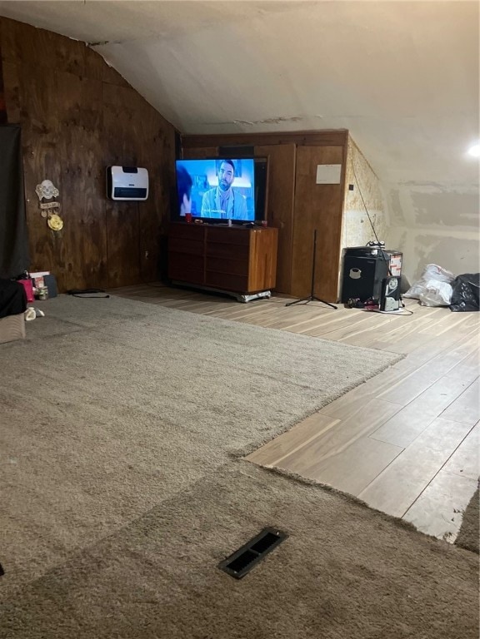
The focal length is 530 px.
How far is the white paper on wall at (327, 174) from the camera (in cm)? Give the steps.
Edge pixels: (316, 174), (341, 174)
True size ≈ 27.3 cm
Apparent size = 341 − 316 = 25 px
Distance = focal length × true size ÷ apparent size = 530 × 27.3 ÷ 25 = 578.8 cm
